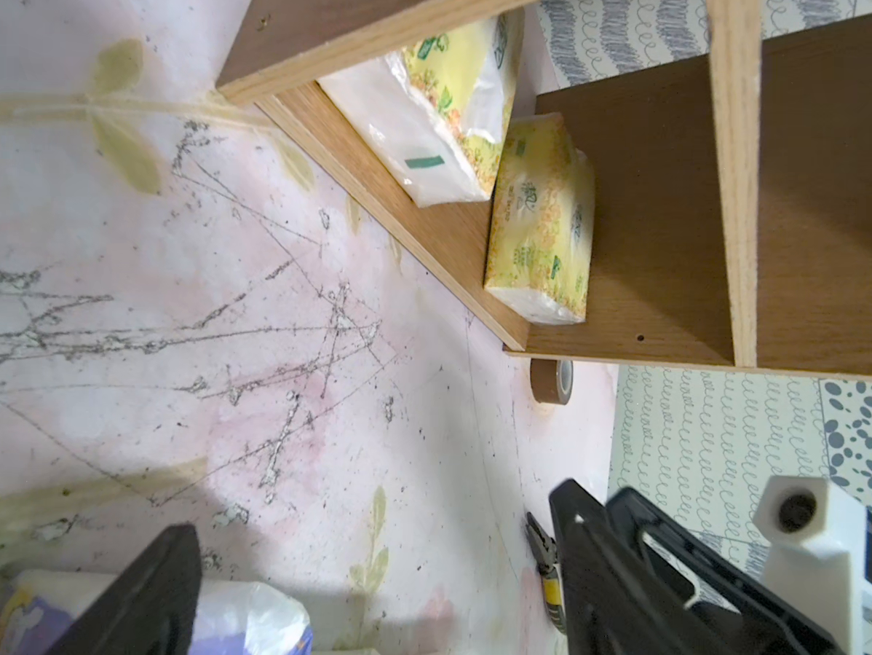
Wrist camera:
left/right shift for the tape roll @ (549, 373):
Right by 16 centimeters
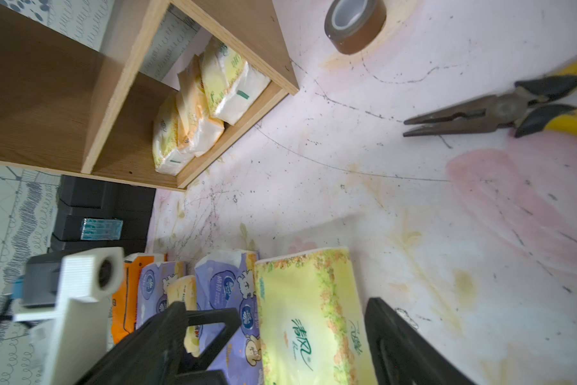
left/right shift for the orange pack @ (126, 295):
Left by 29 centimeters
